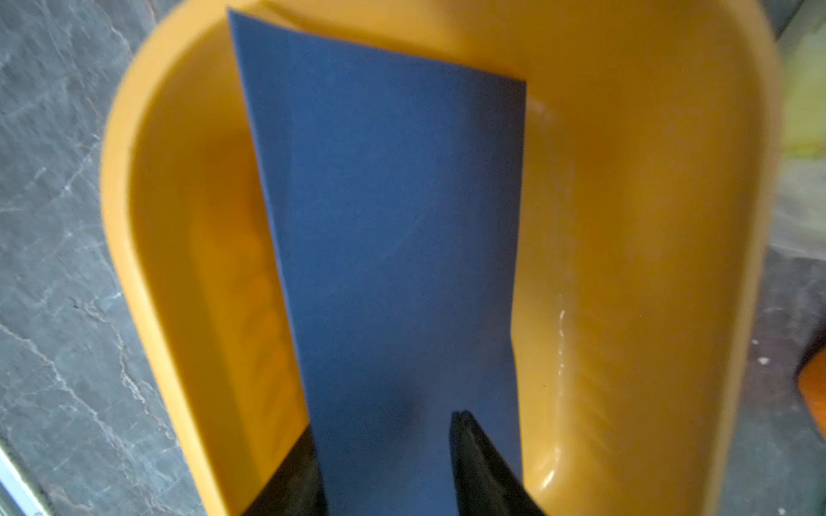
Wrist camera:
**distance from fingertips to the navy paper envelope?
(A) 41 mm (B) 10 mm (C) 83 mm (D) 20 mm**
C

